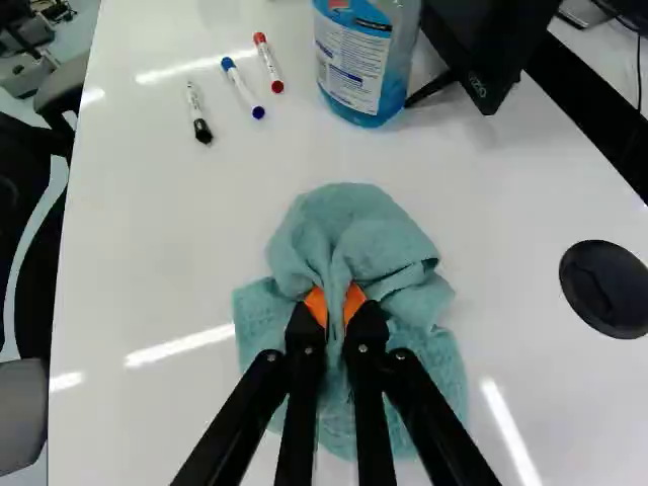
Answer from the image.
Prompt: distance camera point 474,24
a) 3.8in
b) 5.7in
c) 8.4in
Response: c)

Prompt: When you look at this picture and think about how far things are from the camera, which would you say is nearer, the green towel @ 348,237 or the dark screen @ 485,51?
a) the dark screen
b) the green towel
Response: b)

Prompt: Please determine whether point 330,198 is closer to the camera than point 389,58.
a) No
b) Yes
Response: b)

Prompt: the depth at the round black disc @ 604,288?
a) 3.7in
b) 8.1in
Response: b)

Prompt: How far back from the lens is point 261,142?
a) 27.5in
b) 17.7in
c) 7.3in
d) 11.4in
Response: d)

